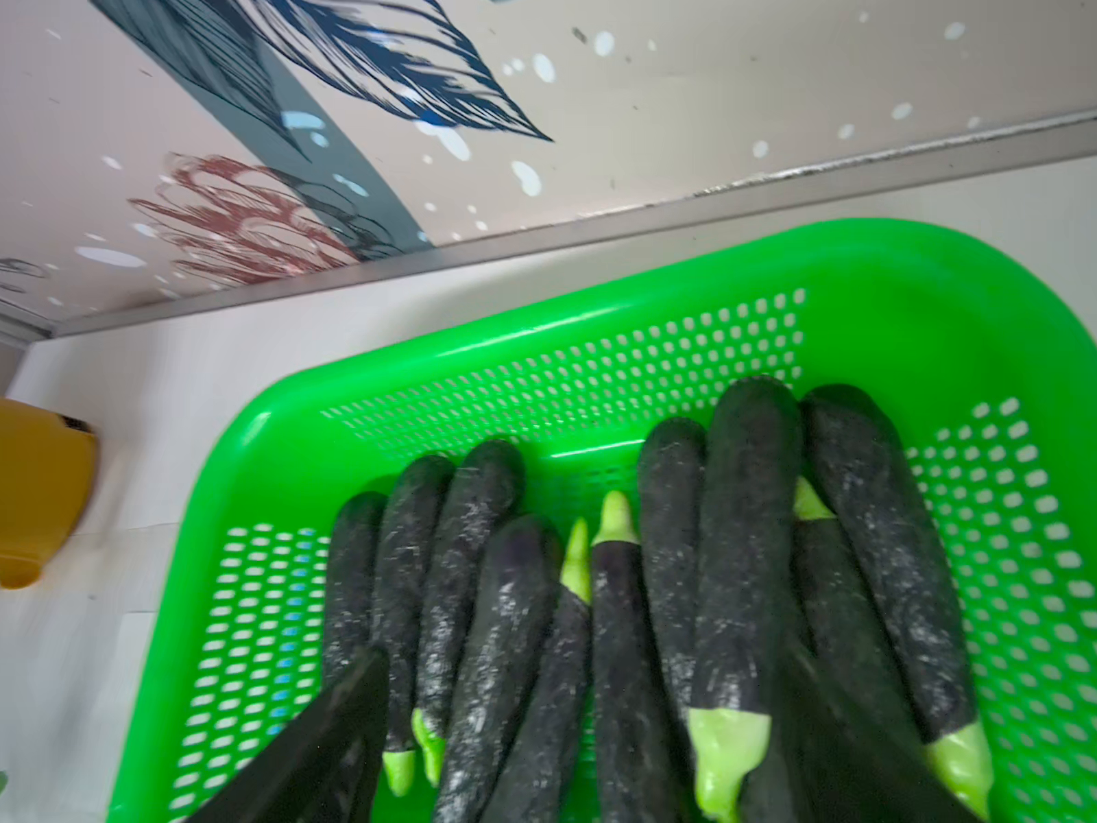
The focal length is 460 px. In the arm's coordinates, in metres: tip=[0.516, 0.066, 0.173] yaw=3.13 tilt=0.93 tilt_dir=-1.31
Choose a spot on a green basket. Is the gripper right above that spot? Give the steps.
Green basket: pixel (890, 306)
Where the gripper would land: (680, 650)
Gap right in the picture ≈ 0.094 m
Gap up in the picture ≈ 0.110 m
Picture right, in the arm's axes = (cos(yaw), sin(yaw)) = (cos(3.13), sin(3.13)) = (-1.000, 0.012)
Picture up, in the arm's axes = (-sin(yaw), cos(yaw)) = (-0.012, -1.000)
Move = gap right · picture right + gap up · picture up = 0.094 · (-1.000, 0.012) + 0.110 · (-0.012, -1.000) = (-0.095, -0.109) m
Target = tip + move = (0.516, 0.066) + (-0.095, -0.109) = (0.421, -0.043) m
Distance to move = √((-0.095)² + (-0.109)²) = 0.145 m
Lined up (within 0.02 m)? 0.145 ≥ 0.02, so no
